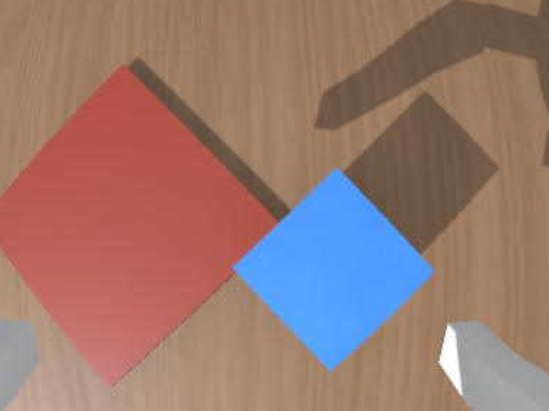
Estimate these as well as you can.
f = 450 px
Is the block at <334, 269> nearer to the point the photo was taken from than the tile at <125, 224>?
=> Yep
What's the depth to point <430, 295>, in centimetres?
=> 18.1 centimeters
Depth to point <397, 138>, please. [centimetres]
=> 18.8 centimeters
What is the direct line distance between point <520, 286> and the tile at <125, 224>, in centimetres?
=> 17.7 centimeters
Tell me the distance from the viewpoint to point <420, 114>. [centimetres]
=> 18.8 centimeters
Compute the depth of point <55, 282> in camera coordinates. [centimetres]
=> 18.4 centimeters
